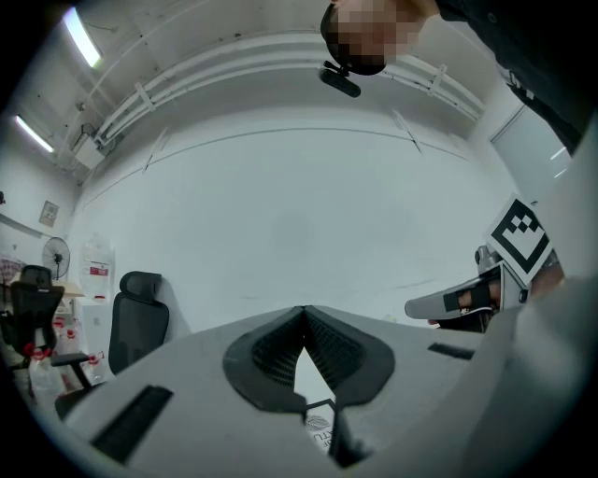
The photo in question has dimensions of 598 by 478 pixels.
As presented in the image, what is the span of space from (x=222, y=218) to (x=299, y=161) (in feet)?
1.848

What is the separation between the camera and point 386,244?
65.2 cm

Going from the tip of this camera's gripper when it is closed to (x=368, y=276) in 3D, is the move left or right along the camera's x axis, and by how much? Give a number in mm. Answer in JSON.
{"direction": "right", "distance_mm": 316}

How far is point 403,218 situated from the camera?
0.688m

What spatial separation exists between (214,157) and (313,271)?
3.411 feet

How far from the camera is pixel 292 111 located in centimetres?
103.3

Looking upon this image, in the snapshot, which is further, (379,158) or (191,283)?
(379,158)

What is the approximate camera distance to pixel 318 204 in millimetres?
719

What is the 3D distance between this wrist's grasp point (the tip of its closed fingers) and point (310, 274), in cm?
52.8

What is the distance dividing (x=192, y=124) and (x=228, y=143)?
0.862 m

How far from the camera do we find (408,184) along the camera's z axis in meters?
0.752

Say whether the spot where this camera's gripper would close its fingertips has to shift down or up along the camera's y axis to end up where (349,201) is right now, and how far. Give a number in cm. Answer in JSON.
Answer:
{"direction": "up", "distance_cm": 25.0}

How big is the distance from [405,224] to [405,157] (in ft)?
1.897

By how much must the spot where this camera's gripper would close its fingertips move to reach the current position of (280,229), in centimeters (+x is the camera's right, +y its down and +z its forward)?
(-10.1, -9.5, 57.8)

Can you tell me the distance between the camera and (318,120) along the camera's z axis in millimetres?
937

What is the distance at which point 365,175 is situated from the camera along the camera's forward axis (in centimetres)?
77.0

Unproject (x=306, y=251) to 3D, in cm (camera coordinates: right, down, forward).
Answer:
(3.4, 6.5, 65.3)

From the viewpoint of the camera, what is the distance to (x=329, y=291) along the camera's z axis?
599mm

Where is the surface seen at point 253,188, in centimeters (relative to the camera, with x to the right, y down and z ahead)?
(-26.3, -28.4, 76.1)

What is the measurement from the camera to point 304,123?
0.928 m

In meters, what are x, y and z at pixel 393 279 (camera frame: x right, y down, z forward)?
(0.461, 0.206, 0.601)

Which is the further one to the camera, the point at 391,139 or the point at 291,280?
the point at 391,139

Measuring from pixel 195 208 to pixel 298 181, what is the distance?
0.646 metres

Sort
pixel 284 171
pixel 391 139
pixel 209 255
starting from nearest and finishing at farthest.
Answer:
pixel 209 255 → pixel 284 171 → pixel 391 139

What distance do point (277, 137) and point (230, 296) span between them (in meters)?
1.052

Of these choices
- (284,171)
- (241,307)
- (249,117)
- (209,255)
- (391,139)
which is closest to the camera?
(241,307)
